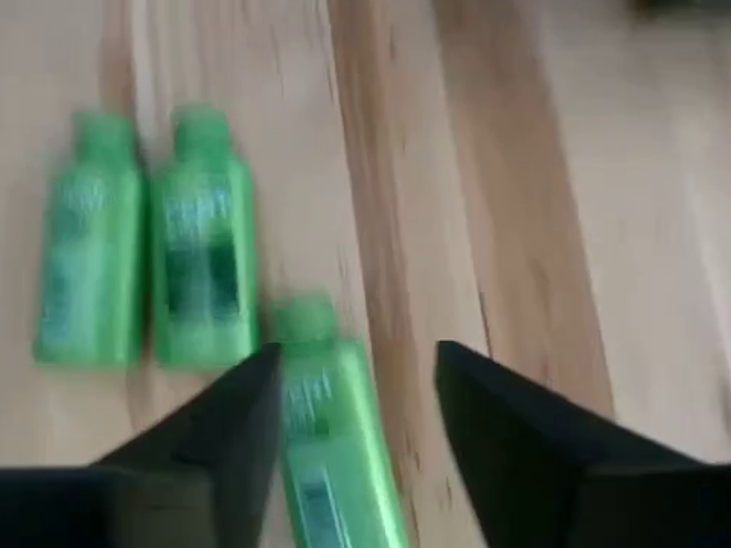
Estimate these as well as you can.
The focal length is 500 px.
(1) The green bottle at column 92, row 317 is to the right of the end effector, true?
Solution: nope
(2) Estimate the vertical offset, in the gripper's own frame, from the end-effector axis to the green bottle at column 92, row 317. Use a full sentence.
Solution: In gripper coordinates, the vertical correction needed to align with the green bottle at column 92, row 317 is 21 mm down.
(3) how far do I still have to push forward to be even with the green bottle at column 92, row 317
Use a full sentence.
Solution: The forward offset of the green bottle at column 92, row 317 from the gripper's fingertips along the gripper's axis is 63 mm.
